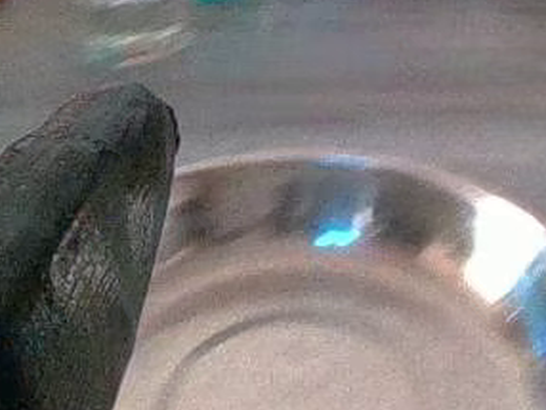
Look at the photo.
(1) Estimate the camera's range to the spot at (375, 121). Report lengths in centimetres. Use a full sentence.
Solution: The spot at (375, 121) is at a depth of 32.0 cm.
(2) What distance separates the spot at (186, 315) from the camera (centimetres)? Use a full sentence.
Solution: The camera is separated from the spot at (186, 315) by 21.2 cm.
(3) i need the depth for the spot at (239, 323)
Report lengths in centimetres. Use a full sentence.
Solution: The depth of the spot at (239, 323) is 21.1 cm.
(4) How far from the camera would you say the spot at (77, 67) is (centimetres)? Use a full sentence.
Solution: Along the camera's viewing axis, the spot at (77, 67) is 37.9 cm out.
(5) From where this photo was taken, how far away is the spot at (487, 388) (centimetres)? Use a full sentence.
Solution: The image puts the spot at (487, 388) at a depth of 18.4 cm.
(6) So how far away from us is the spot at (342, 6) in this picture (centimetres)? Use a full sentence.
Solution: The estimated depth of the spot at (342, 6) from the camera is 44.7 cm.
